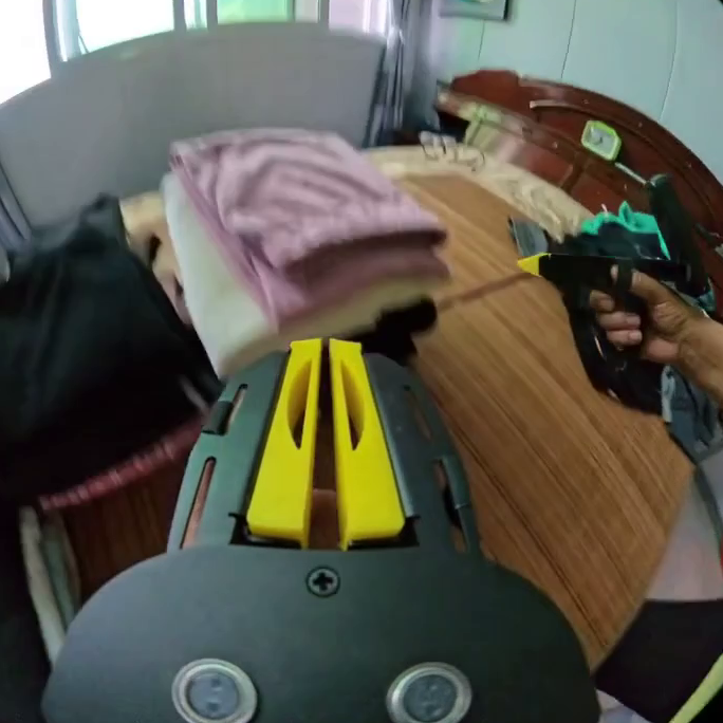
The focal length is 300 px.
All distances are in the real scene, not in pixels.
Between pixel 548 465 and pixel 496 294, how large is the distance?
378 mm

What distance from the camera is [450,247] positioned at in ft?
2.35

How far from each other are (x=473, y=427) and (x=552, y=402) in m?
0.17

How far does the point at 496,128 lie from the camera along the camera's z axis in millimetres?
1473

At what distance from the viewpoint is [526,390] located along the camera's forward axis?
46.0cm

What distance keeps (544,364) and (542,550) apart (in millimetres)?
324

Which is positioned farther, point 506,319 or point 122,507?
point 506,319

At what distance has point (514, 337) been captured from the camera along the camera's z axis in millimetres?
535

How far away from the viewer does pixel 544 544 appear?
307 millimetres

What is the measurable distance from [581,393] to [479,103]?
2125mm

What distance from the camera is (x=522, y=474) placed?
36.8 cm

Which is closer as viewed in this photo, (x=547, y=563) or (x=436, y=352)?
(x=547, y=563)

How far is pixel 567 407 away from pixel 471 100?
221.5 centimetres

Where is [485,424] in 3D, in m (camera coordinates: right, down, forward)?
(0.181, 0.091, 0.412)

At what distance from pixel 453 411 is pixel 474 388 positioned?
6.0cm

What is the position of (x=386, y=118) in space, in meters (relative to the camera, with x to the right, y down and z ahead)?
(0.275, -2.030, 2.023)

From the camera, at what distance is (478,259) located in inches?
27.69

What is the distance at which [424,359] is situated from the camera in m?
0.47

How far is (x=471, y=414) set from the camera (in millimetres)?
419

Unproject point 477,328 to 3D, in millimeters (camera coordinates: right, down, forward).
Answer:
(217, -60, 538)
